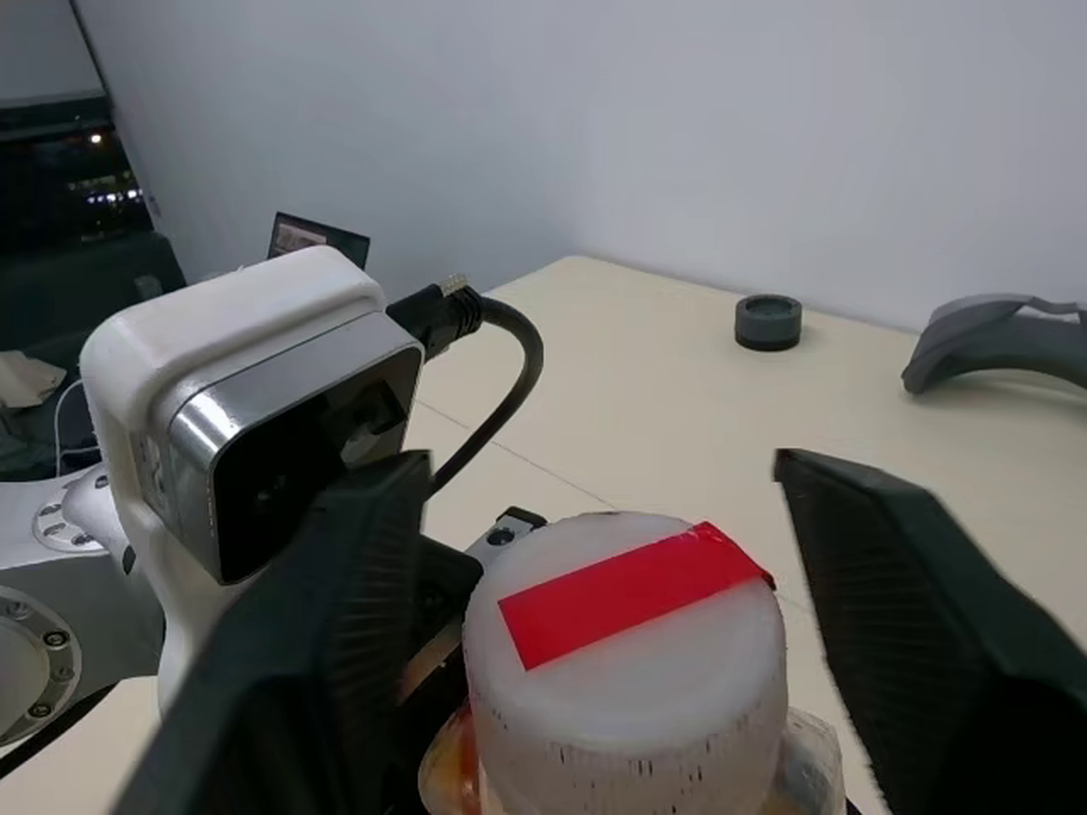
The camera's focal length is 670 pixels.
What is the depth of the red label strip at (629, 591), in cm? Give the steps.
Physical span ≈ 3.6 cm
Edge pixels: (510, 632), (744, 552)
Span in the image = √((744 - 510)² + (632 - 552)²) = 247 px
Depth = focal length · physical span / span in the image = 670 · 3.6 / 247 = 9.8 cm
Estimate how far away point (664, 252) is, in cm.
83.0
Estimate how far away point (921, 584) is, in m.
0.067
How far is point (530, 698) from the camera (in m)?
0.083
